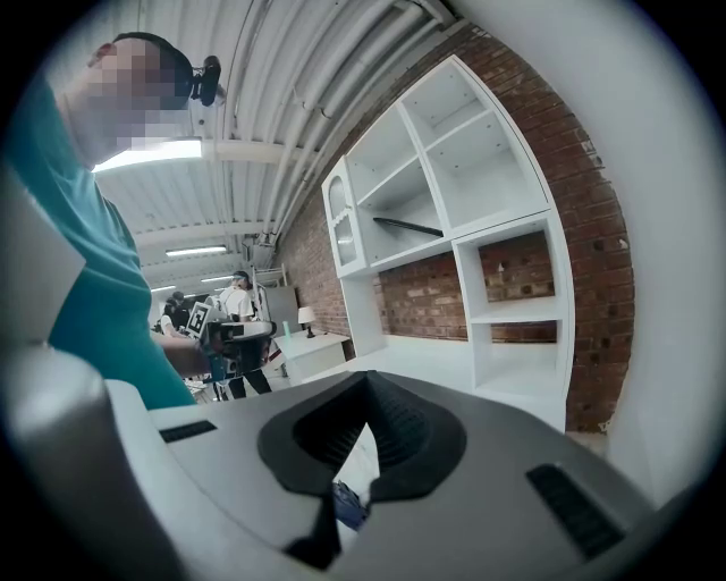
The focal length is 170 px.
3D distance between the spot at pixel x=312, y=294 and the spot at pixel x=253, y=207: 192 centimetres
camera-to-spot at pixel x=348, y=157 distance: 81 centimetres
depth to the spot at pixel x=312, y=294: 233 centimetres
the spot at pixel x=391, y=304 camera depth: 116 centimetres
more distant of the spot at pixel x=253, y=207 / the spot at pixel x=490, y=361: The spot at pixel x=253, y=207
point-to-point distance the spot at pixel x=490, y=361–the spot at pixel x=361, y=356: 71 centimetres
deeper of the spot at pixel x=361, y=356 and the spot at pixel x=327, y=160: The spot at pixel x=327, y=160
